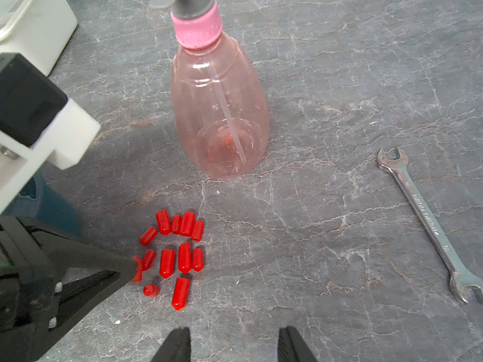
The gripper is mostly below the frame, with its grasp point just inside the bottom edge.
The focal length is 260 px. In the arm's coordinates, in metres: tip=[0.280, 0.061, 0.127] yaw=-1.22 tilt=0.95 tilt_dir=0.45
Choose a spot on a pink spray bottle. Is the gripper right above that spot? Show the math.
Pink spray bottle: at (219, 103)
Where the gripper would land: (256, 347)
Error right in the picture ≈ -0.017 m
Error up in the picture ≈ 0.152 m
Picture right, in the arm's axes = (cos(yaw), sin(yaw)) = (cos(-1.22), sin(-1.22)) = (0.344, -0.939)
Picture up, in the arm's axes = (-sin(yaw), cos(yaw)) = (0.939, 0.344)
Move = error right × picture right + error up × picture up = -0.017 × (0.344, -0.939) + 0.152 × (0.939, 0.344) = (0.137, 0.068) m
Goal = tip + move = (0.280, 0.061) + (0.137, 0.068) = (0.417, 0.129) m
Length of the move = √(0.137² + 0.068²) = 0.153 m
Lined up (within 0.02 m)? 0.153 ≥ 0.02, so no
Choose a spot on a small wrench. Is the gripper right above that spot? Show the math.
Small wrench: at (462, 281)
Where the gripper would land: (256, 347)
Error right in the picture ≈ 0.158 m
Error up in the picture ≈ 0.041 m
Picture right, in the arm's axes = (cos(yaw), sin(yaw)) = (cos(-1.22), sin(-1.22)) = (0.344, -0.939)
Picture up, in the arm's axes = (-sin(yaw), cos(yaw)) = (0.939, 0.344)
Move = error right × picture right + error up × picture up = 0.158 × (0.344, -0.939) + 0.041 × (0.939, 0.344) = (0.093, -0.134) m
Goal = tip + move = (0.280, 0.061) + (0.093, -0.134) = (0.373, -0.073) m
Length of the move = √(0.093² + (-0.134)²) = 0.163 m
Lined up (within 0.02 m)? 0.163 ≥ 0.02, so no
